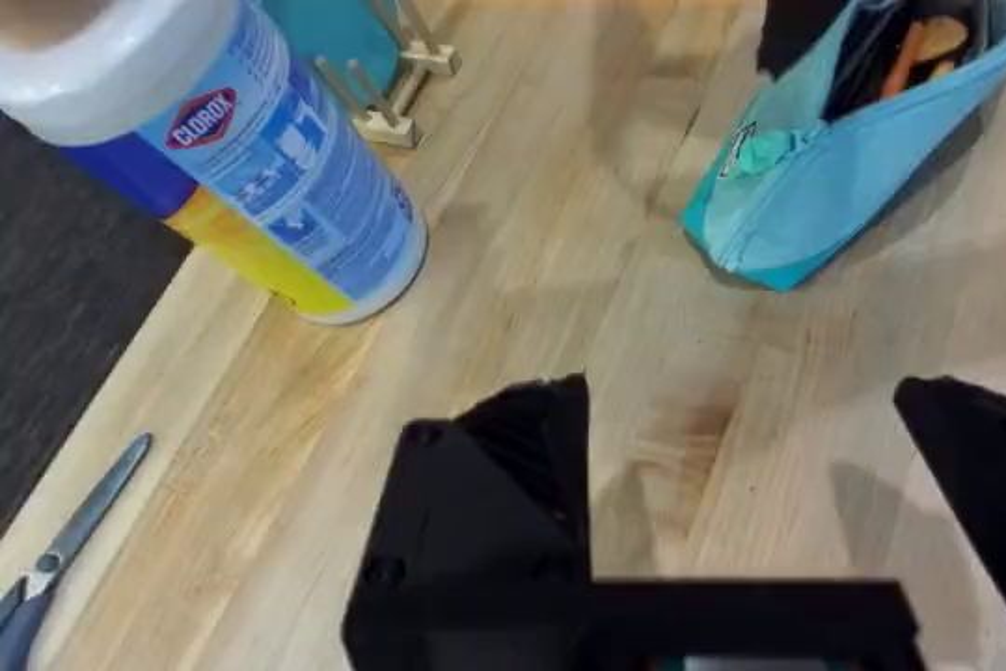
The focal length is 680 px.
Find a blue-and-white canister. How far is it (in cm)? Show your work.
Pixel: (244, 178)
Edge pixels: (163, 218), (284, 37)
Apparent size = √((284 − 163)² + (218 − 37)²) = 218 px
Real size ≈ 10.2 cm
Distance = focal length × real size ÷ apparent size = 680 × 10.2 ÷ 218 = 31.8 cm
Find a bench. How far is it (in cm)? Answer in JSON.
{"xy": [561, 280], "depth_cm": 42.2}
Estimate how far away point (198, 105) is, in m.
0.279
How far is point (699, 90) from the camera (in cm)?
45.5
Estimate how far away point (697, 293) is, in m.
0.399
